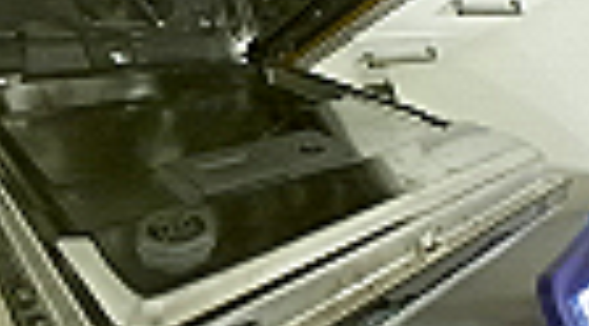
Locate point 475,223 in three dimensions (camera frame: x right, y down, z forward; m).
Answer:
(0.180, 0.060, 0.465)

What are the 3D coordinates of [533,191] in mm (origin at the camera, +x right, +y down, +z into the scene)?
(277, 34, 540)

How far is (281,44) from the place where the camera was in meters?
0.988

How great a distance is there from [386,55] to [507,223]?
624 mm

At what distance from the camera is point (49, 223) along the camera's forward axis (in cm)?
37.2

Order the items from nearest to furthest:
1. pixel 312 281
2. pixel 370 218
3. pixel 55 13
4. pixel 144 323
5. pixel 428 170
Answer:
pixel 144 323 → pixel 312 281 → pixel 370 218 → pixel 428 170 → pixel 55 13

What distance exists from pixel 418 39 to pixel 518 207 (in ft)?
1.995

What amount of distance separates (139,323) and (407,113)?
0.532 m

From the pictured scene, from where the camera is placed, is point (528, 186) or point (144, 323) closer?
point (144, 323)

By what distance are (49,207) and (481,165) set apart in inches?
16.66

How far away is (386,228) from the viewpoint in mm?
397

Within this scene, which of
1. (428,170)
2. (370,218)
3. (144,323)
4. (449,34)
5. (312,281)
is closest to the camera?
(144,323)

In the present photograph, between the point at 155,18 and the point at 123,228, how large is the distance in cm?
71.4

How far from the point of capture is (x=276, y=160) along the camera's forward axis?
0.499 m

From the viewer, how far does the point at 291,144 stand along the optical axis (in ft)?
1.766

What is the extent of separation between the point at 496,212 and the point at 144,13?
788 millimetres

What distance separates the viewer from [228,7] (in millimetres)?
1046

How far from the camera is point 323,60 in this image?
0.942m

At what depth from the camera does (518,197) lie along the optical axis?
20.49 inches

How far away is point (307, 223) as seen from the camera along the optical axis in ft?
1.248

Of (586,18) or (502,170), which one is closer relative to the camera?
(502,170)

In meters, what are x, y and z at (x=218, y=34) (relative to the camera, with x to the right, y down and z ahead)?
(-0.165, -0.281, 1.039)

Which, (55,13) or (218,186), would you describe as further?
(55,13)
